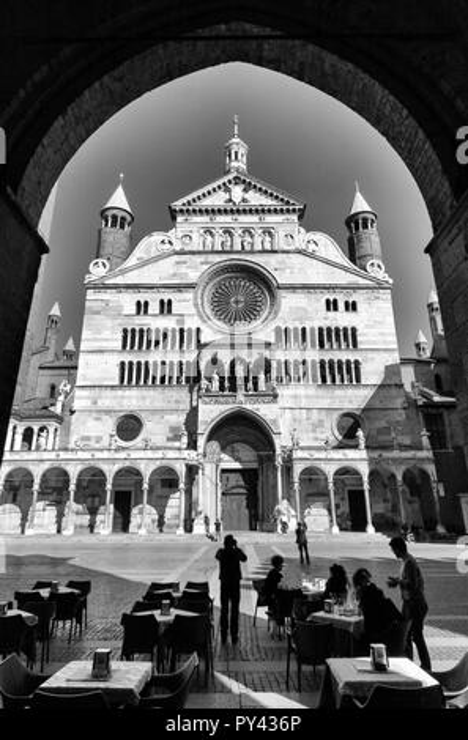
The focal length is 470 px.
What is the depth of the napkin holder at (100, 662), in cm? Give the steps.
Opposite edges: (101, 648), (100, 680)
True span ~ 24.3 cm
Apparent span = sqrt((101 - 100)**2 + (680 - 648)**2) = 32 px
Distance from the camera = focal length * true span / apparent span = 470 * 24.3 / 32 = 356.9 cm
